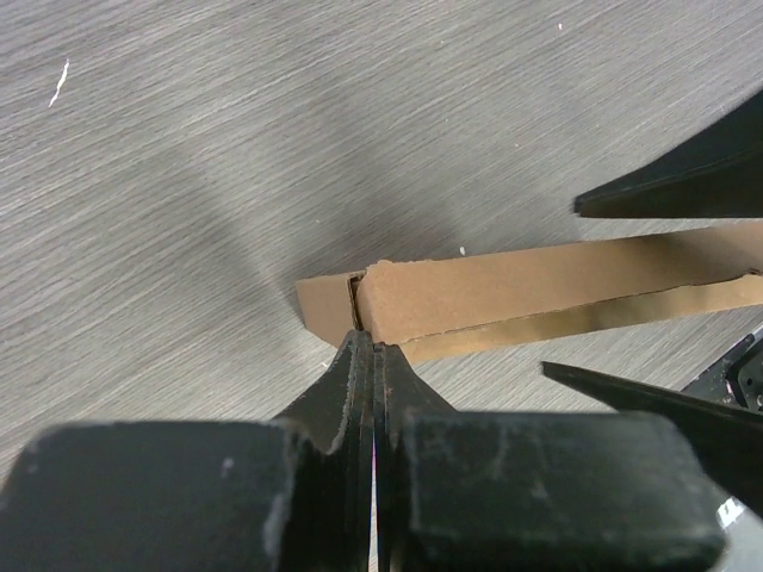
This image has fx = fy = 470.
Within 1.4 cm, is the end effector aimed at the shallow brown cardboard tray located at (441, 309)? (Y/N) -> N.
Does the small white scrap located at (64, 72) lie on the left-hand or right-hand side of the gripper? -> Left.
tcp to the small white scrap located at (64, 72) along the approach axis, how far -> About 15.4 cm.
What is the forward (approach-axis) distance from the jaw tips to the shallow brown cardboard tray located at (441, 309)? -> About 0.6 cm.
